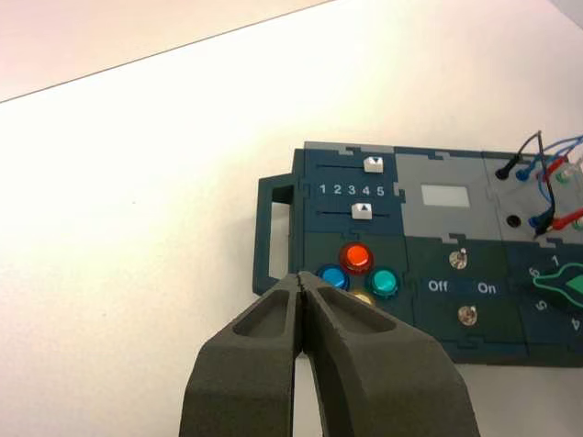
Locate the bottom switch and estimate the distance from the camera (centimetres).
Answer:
(467, 315), 36.3 cm
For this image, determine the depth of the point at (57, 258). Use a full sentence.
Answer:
Measured from the camera, the point at (57, 258) is 44.7 cm away.
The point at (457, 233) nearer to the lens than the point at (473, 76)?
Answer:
Yep
